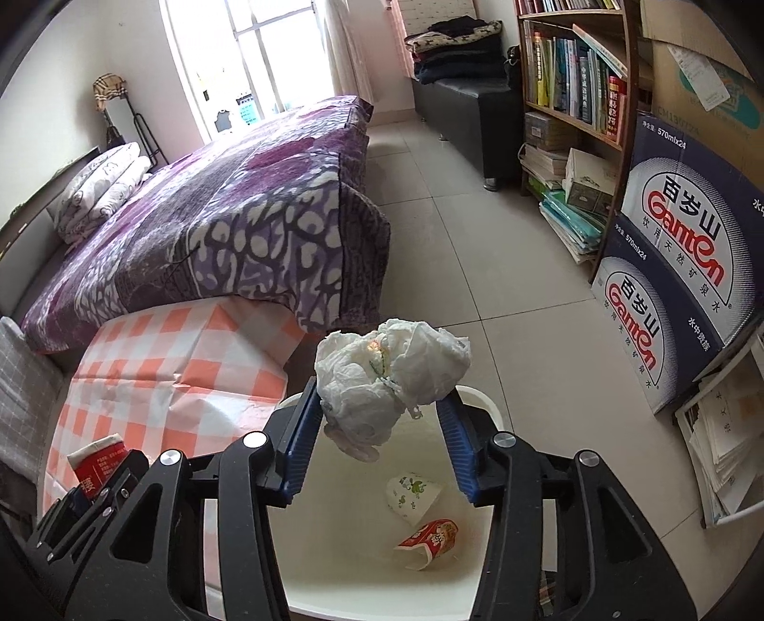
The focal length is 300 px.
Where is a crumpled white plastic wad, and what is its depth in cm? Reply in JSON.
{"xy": [387, 377], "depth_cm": 9.8}
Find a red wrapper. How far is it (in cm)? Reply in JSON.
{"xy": [427, 537], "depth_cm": 32.1}
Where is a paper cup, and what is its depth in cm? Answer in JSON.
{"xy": [412, 492], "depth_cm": 38.2}
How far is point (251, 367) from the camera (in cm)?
35.4
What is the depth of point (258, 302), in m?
0.487
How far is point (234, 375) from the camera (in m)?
0.339
